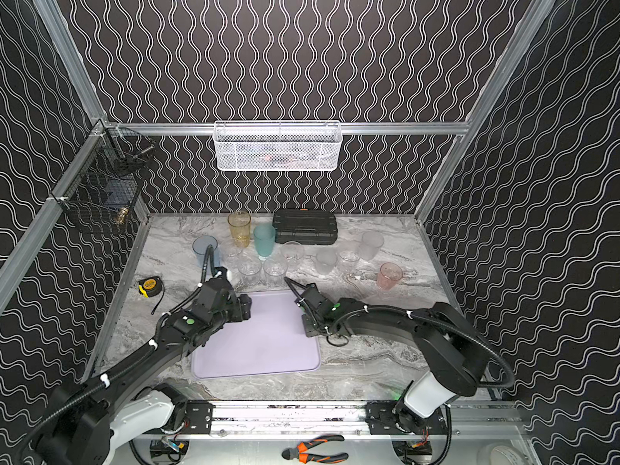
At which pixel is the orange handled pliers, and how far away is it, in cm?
(300, 452), 70.1 cm
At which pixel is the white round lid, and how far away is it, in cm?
(496, 453), 71.4 cm
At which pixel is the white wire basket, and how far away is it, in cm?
(268, 146), 61.5 cm
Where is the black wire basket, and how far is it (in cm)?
(100, 189), 95.2 cm
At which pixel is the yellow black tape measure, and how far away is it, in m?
(149, 286), 0.978 m
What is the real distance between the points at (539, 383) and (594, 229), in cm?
39.4
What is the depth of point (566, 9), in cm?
65.2
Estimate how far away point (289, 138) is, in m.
0.604
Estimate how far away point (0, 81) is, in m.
0.588
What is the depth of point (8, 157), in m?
0.604
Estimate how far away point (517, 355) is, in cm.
77.0
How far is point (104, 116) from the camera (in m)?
0.918
